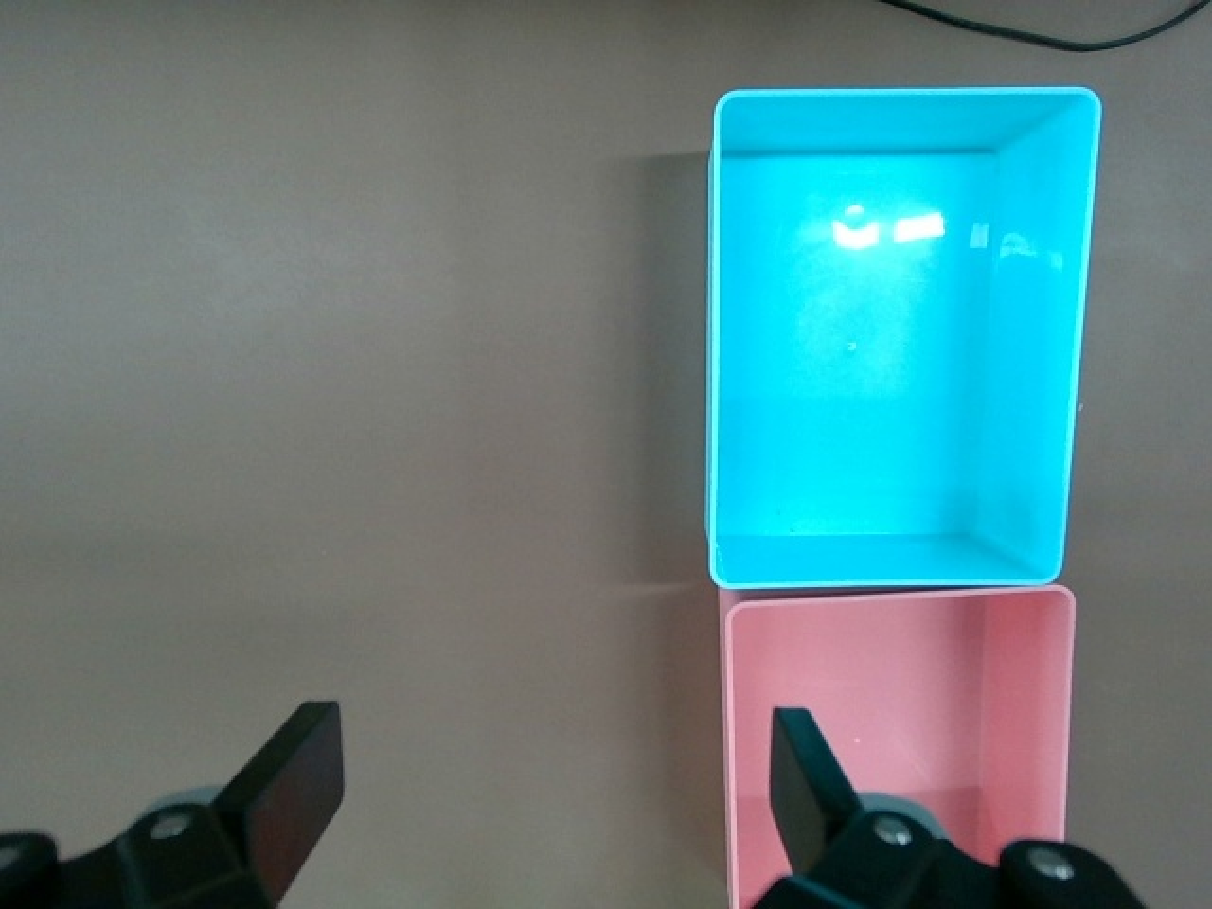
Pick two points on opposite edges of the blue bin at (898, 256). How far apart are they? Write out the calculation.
Physical size: about 32.4 cm
Opposite edges: (901, 585), (904, 89)
Size in the image = sqrt((904 - 901)^2 + (585 - 89)^2) = 496 px
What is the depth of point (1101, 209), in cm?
55.6
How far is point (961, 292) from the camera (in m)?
0.566
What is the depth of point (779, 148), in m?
0.542
